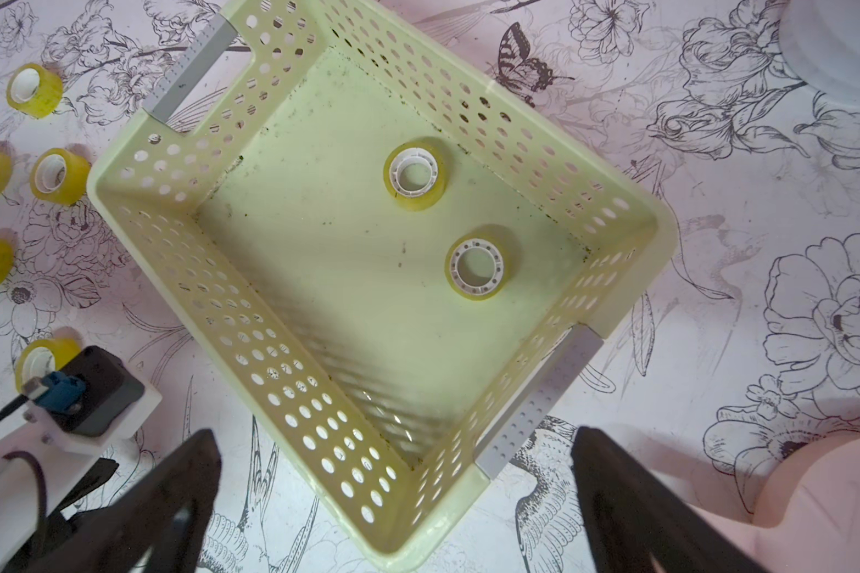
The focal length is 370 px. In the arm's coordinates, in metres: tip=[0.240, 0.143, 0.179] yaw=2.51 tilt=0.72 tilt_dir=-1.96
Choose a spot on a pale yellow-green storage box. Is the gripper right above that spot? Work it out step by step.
Pale yellow-green storage box: pixel (397, 381)
Going straight down, the gripper lands at: (450, 379)
Offset right in the image ≈ -0.038 m
Offset up in the image ≈ -0.003 m
Image right, in the arm's axes = (cos(yaw), sin(yaw)) = (cos(2.51), sin(2.51)) = (-0.807, 0.590)
Image up, in the arm's axes = (-sin(yaw), cos(yaw)) = (-0.590, -0.807)
Move = offset right · image right + offset up · image up = -0.038 · (-0.807, 0.590) + (-0.003) · (-0.590, -0.807) = (0.032, -0.020) m
New position = tip + move = (0.240, 0.143) + (0.032, -0.020) = (0.272, 0.123) m
Distance to move = √(0.032² + (-0.020)²) = 0.038 m
Lined up (within 0.02 m)? 0.038 ≥ 0.02, so no
